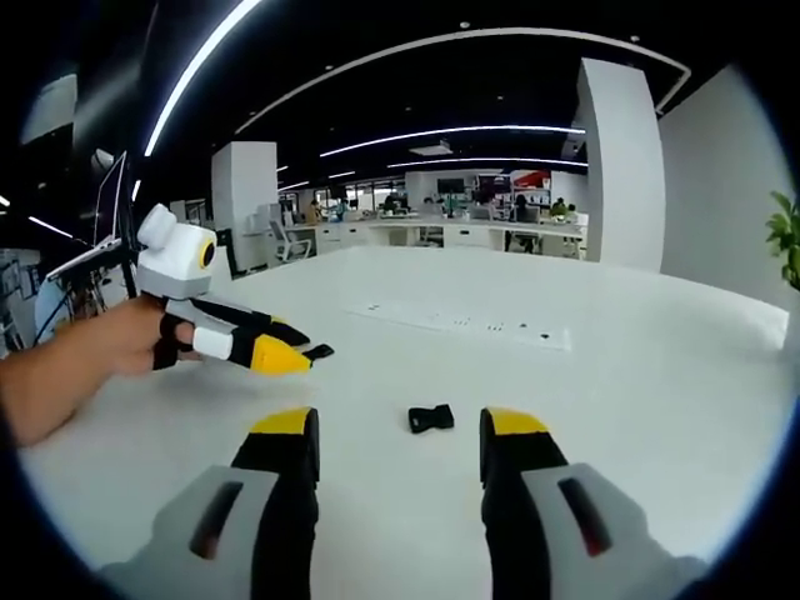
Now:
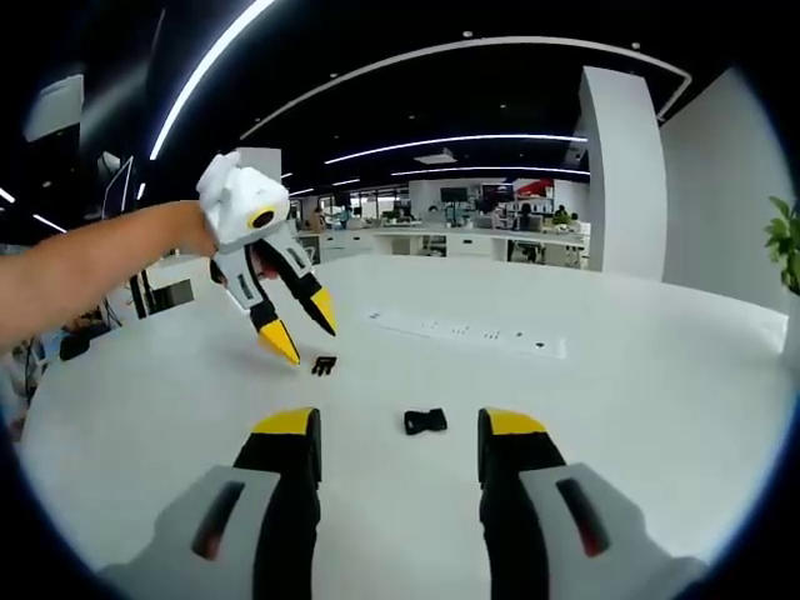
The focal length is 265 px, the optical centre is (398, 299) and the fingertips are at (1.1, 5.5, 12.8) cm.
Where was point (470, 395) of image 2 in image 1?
[475, 388]
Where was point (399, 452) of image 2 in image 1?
[401, 449]
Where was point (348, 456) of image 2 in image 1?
[348, 456]
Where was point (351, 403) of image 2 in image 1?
[352, 398]
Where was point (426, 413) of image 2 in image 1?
[432, 409]
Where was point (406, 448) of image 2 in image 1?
[409, 445]
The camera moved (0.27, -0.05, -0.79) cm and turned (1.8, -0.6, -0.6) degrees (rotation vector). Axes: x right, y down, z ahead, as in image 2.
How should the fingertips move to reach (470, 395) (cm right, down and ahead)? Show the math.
Same point in image 1: (475, 388)
Lens distortion: small
Without the rotation = (475, 388) rotated by (-1.8, 0.6, 0.6) degrees = (478, 398)
Shift in x = 478 - 470 = 8 px, too small to triangulate
Depth ≈ 20.5 cm
Right of the camera ≈ 6.0 cm
Down from the camera ≈ 8.0 cm
Offset = (right, down, depth) - fingertips = (6.0, 8.0, 20.5) - (1.1, 5.5, 12.8) = (4.9, 2.5, 7.7) cm
Would closing now pinch that exact spot? no
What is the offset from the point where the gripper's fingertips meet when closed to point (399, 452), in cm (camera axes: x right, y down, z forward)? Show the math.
Same point in image 1: (401, 449)
Lens distortion: too large to triangulate
Depth ≈ 15.2 cm
Right of the camera ≈ 0.1 cm
Down from the camera ≈ 9.9 cm
Offset = (right, down, depth) - fingertips = (0.1, 9.9, 15.2) - (1.1, 5.5, 12.8) = (-1.0, 4.4, 2.4) cm
Would closing now pinch that exact spot? no
